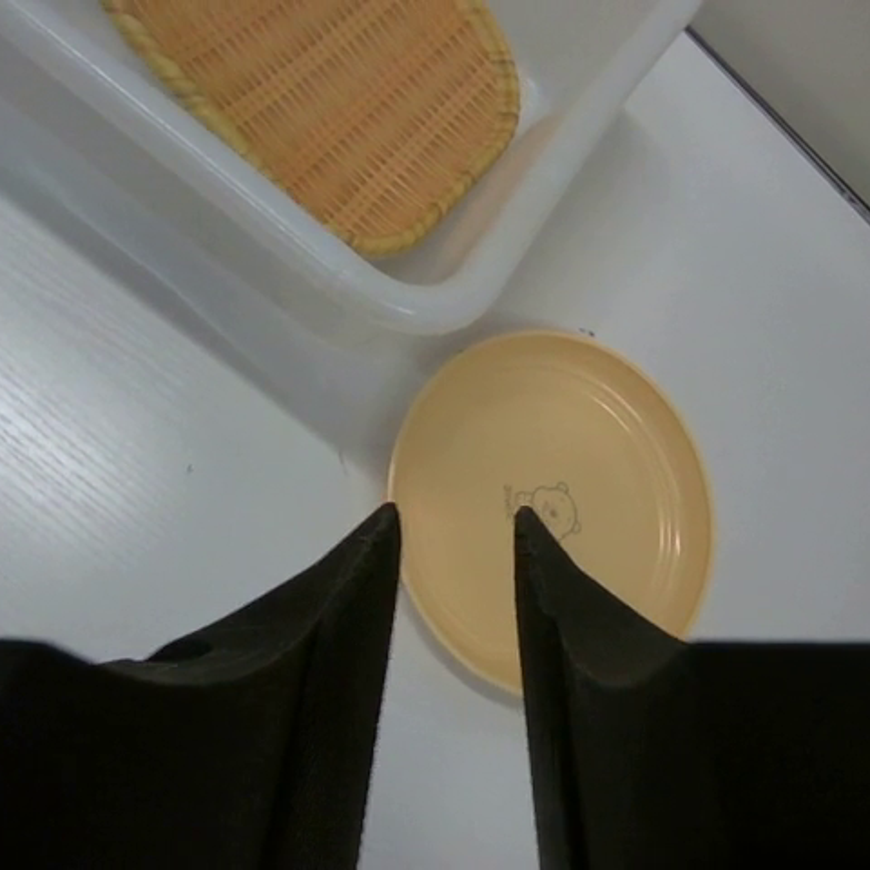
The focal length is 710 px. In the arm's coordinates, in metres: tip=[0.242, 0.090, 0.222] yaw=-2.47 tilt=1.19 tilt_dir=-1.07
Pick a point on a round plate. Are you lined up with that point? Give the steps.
Round plate: at (542, 421)
Where the gripper would land if lowered vertically: (297, 584)
Error right in the image ≈ 0.131 m
Error up in the image ≈ 0.096 m
Image right, in the arm's axes = (cos(yaw), sin(yaw)) = (cos(-2.47), sin(-2.47)) = (-0.783, -0.622)
Image up, in the arm's axes = (-sin(yaw), cos(yaw)) = (0.622, -0.783)
Move = error right · image right + error up · image up = 0.131 · (-0.783, -0.622) + 0.096 · (0.622, -0.783) = (-0.043, -0.157) m
New position = tip + move = (0.242, 0.090) + (-0.043, -0.157) = (0.199, -0.067) m
Distance to move = √((-0.043)² + (-0.157)²) = 0.163 m
Lined up (within 0.02 m)? 0.163 ≥ 0.02, so no
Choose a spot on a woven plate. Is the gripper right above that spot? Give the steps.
Woven plate: at (372, 107)
Where the gripper would land if lowered vertically: (297, 584)
Error right in the image ≈ 0.014 m
Error up in the image ≈ 0.248 m
Image right, in the arm's axes = (cos(yaw), sin(yaw)) = (cos(-2.47), sin(-2.47)) = (-0.783, -0.622)
Image up, in the arm's axes = (-sin(yaw), cos(yaw)) = (0.622, -0.783)
Move = error right · image right + error up · image up = 0.014 · (-0.783, -0.622) + 0.248 · (0.622, -0.783) = (0.143, -0.203) m
New position = tip + move = (0.242, 0.090) + (0.143, -0.203) = (0.385, -0.113) m
Distance to move = √(0.143² + (-0.203)²) = 0.248 m
Lined up (within 0.02 m)? 0.248 ≥ 0.02, so no
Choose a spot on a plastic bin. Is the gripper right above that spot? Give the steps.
Plastic bin: at (582, 53)
Where the gripper would land if lowered vertically: (297, 584)
Error right in the image ≈ 0.149 m
Error up in the image ≈ 0.339 m
Image right, in the arm's axes = (cos(yaw), sin(yaw)) = (cos(-2.47), sin(-2.47)) = (-0.783, -0.622)
Image up, in the arm's axes = (-sin(yaw), cos(yaw)) = (0.622, -0.783)
Move = error right · image right + error up · image up = 0.149 · (-0.783, -0.622) + 0.339 · (0.622, -0.783) = (0.094, -0.358) m
New position = tip + move = (0.242, 0.090) + (0.094, -0.358) = (0.336, -0.268) m
Distance to move = √(0.094² + (-0.358)²) = 0.370 m
Lined up (within 0.02 m)? 0.370 ≥ 0.02, so no
